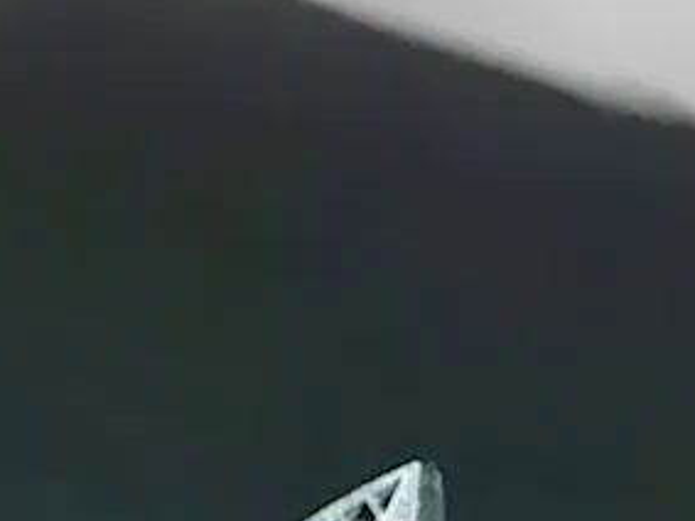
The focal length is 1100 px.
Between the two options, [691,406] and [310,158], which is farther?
[310,158]

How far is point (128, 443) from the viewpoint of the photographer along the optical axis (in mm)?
464

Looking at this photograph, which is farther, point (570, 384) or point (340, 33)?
point (340, 33)

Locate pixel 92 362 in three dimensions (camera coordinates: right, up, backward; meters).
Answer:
(-0.109, -0.045, -0.505)

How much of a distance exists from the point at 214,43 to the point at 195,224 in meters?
0.174

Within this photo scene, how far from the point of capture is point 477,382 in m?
0.457

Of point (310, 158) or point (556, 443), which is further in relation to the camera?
point (310, 158)

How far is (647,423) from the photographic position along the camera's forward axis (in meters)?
0.422

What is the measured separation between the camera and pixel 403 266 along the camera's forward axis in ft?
1.698

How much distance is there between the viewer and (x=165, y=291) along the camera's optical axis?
1.748 feet

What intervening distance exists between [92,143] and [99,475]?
23.8 centimetres

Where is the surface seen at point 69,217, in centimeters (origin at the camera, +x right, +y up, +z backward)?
(-13.6, 2.1, -58.7)

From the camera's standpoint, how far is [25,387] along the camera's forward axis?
1.636 ft

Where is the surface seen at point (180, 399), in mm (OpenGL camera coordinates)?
(-69, -59, -479)

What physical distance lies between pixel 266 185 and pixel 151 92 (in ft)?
0.407

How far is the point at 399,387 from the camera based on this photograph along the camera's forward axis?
0.462 m

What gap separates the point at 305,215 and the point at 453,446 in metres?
0.167

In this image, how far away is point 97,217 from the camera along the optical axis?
583mm

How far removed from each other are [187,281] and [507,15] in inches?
8.16

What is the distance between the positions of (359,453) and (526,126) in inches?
8.71

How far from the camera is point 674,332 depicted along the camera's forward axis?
1.497ft
